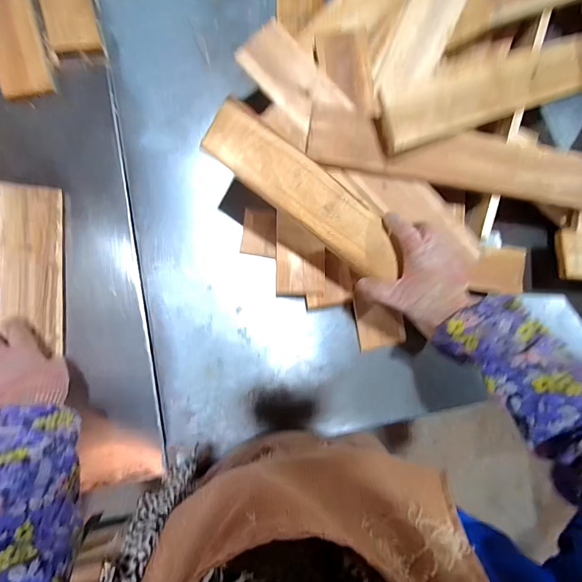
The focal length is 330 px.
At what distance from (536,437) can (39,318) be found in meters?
0.67

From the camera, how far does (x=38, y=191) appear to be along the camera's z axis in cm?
51.8

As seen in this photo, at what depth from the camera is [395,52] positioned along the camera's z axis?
52.0 cm

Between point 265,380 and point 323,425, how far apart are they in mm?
126

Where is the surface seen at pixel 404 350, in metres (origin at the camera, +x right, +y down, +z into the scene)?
(0.206, 0.108, 0.603)

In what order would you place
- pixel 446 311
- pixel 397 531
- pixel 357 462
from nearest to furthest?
1. pixel 397 531
2. pixel 357 462
3. pixel 446 311

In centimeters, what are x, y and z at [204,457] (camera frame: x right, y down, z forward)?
(-14.5, 28.0, 55.9)

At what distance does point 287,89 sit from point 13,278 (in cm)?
49.8

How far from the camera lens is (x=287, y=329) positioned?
0.59 meters

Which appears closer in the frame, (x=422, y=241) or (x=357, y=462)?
(x=357, y=462)

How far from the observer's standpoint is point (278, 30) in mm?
480

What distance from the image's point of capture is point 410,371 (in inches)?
23.53

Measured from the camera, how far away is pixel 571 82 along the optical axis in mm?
546

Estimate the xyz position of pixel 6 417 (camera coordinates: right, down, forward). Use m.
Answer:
(-0.327, 0.145, 0.381)

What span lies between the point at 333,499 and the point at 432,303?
0.841 feet

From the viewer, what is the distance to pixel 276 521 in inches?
6.83

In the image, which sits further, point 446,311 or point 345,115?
point 345,115

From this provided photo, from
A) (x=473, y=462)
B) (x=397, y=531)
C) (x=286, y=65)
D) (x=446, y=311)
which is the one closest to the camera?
(x=397, y=531)

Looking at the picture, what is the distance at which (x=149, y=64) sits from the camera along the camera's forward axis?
558 mm

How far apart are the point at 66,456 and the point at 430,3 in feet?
2.63

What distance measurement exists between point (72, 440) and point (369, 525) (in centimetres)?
37.8

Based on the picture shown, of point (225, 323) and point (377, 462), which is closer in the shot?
point (377, 462)

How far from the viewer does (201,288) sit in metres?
0.57
